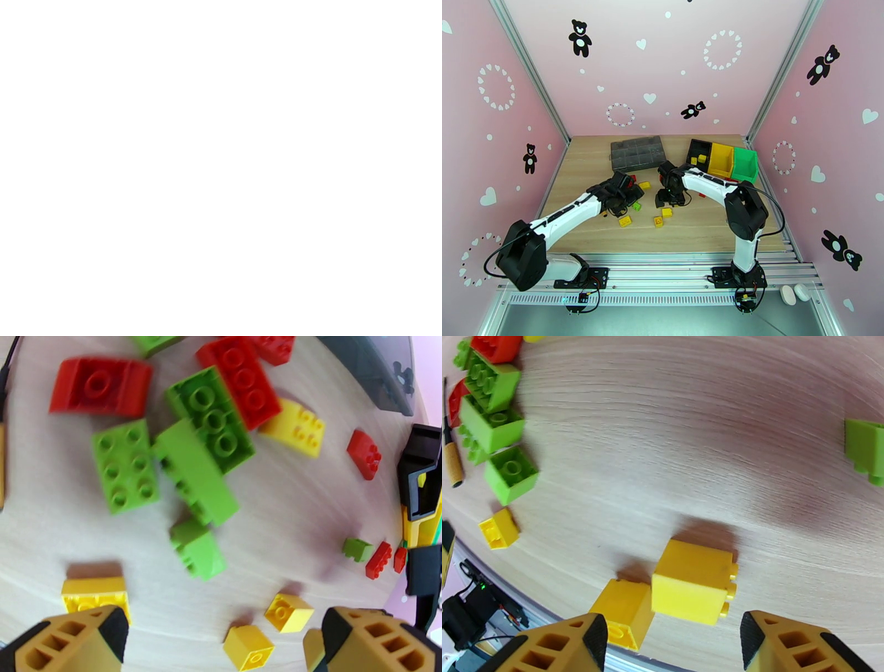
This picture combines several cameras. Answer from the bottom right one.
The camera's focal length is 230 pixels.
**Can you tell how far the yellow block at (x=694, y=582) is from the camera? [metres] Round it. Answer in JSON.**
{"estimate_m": 0.11}

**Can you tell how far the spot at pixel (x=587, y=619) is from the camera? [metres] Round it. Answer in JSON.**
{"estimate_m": 0.08}

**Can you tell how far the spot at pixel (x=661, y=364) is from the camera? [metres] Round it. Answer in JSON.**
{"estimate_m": 0.09}

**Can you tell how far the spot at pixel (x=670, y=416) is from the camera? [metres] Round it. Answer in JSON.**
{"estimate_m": 0.11}

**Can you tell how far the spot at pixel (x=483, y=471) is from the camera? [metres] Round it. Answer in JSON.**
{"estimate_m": 0.17}

